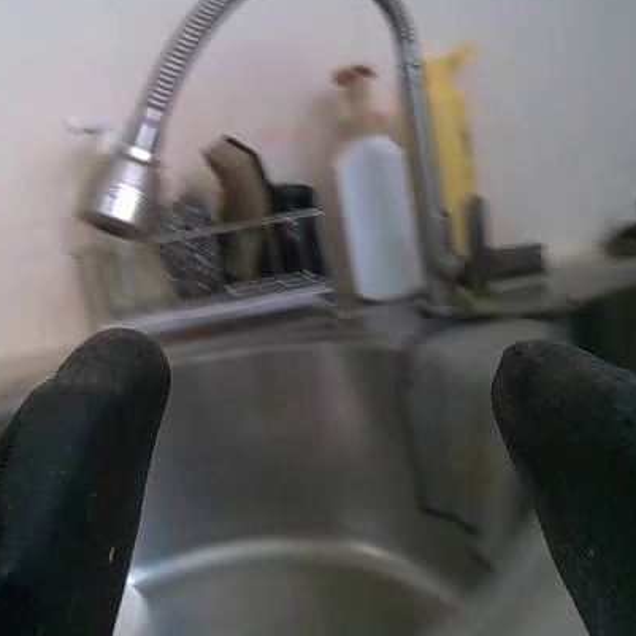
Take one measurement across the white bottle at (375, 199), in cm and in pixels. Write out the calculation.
Real size ≈ 19.1 cm
Opposite edges: (354, 65), (391, 300)
Size in pixels = √((391 − 354)² + (300 − 65)²) = 238 px
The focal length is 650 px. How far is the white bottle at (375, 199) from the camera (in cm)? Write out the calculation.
Depth = focal length × real size ÷ size in pixels = 650 × 19.1 ÷ 238 = 52.2 cm
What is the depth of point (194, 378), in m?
0.496
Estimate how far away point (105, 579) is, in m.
0.073
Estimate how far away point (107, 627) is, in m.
0.075
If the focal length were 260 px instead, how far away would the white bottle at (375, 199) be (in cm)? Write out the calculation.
Depth = focal length × real size ÷ size in pixels = 260 × 19.1 ÷ 238 = 20.9 cm
